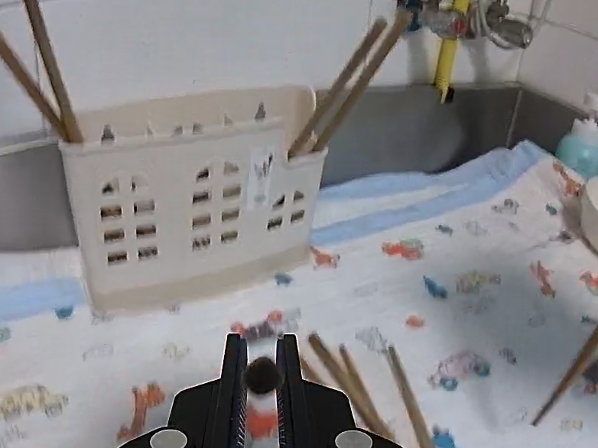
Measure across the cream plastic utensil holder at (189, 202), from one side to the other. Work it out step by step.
True size ≈ 15.3 cm
Edges: (183, 97), (217, 292)
Size in pixels = √((217 - 183)² + (292 - 97)²) = 198 px
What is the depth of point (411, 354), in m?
0.329
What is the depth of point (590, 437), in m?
0.256
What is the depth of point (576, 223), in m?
0.493
